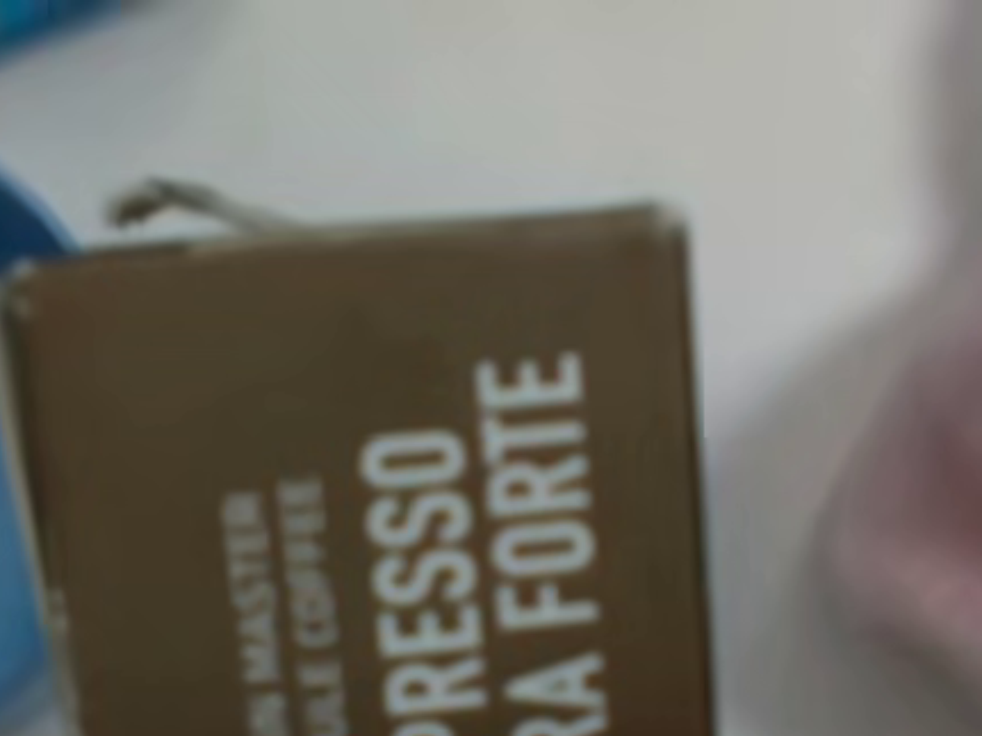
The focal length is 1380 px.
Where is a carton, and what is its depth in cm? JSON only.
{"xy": [370, 661], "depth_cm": 7.5}
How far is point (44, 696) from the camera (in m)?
0.284
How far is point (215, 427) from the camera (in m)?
0.072
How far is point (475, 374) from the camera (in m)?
0.072
